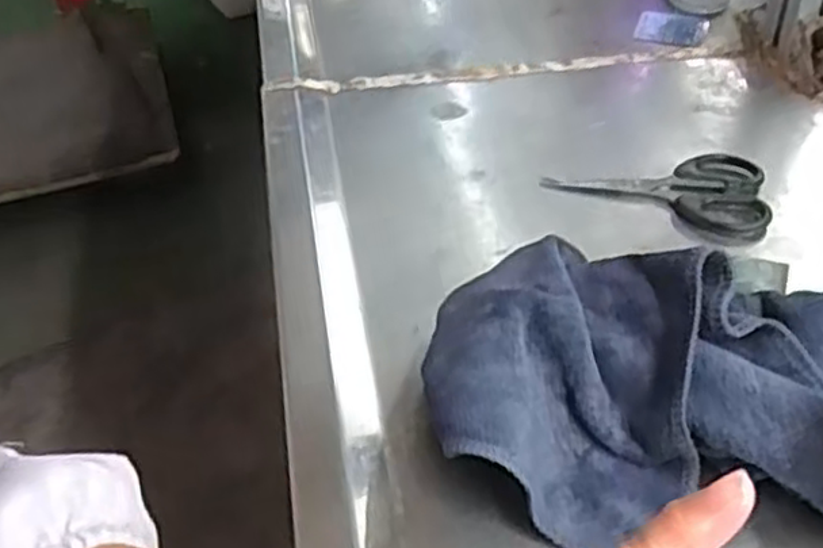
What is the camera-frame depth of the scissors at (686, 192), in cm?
54.6
